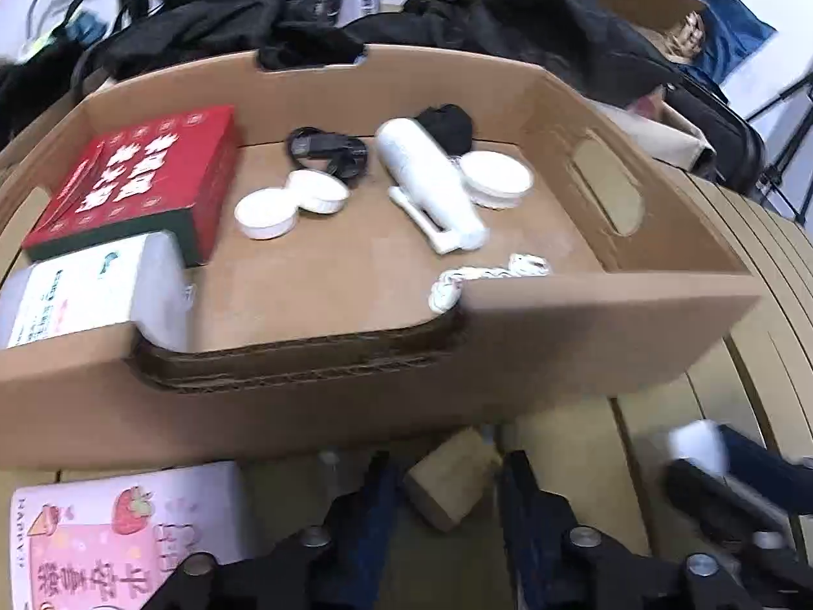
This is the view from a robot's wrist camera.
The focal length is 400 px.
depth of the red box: about 13.2 cm
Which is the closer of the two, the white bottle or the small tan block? the small tan block
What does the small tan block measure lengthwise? about 3.1 cm
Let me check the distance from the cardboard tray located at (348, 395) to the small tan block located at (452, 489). about 4.7 cm
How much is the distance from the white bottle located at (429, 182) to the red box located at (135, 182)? about 14.8 cm
